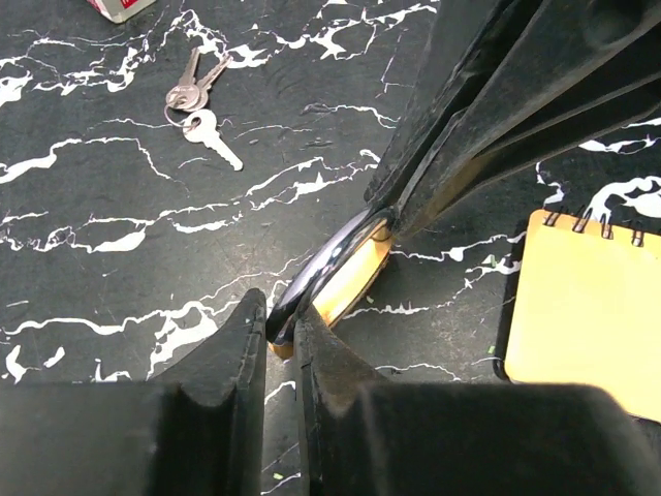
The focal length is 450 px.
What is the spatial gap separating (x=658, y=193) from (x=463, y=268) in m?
0.10

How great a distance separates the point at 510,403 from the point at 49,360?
22.9 centimetres

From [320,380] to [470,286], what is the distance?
15.4 centimetres

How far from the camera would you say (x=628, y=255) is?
8.23 inches

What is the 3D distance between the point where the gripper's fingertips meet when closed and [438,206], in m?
0.06

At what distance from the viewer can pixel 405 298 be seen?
0.21 meters

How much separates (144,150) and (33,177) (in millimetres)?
64

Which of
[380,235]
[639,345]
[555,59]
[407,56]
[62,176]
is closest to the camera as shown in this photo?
[555,59]

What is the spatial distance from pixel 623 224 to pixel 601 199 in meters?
0.01

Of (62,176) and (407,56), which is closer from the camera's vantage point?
(62,176)

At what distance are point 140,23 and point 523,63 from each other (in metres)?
0.25

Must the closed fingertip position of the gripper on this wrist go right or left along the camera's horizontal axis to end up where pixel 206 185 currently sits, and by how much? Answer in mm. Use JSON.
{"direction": "left", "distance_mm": 49}

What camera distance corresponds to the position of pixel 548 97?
93 millimetres

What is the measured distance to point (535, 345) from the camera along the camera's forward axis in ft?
0.66

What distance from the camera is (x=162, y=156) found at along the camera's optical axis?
23.6 centimetres

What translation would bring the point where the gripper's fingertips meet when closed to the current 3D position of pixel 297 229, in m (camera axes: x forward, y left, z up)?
(0.075, 0.000, 0.028)

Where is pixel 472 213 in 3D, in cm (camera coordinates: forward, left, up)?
(22.8, -6.9, 1.7)

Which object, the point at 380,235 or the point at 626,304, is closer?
the point at 380,235

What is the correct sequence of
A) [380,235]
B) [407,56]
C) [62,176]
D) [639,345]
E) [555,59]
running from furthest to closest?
1. [407,56]
2. [62,176]
3. [639,345]
4. [380,235]
5. [555,59]

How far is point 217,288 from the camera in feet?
0.70

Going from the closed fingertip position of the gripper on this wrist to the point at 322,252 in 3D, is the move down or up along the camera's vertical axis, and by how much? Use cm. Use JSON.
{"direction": "up", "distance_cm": 1.8}

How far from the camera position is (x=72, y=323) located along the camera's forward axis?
0.21 m

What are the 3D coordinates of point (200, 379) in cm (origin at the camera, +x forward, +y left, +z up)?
(7.5, 2.3, -2.3)

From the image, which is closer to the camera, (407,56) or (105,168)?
(105,168)

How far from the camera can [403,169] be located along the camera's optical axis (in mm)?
127

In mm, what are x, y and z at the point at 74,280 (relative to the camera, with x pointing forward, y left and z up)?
(214, 130, -17)

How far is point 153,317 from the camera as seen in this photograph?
0.687 ft
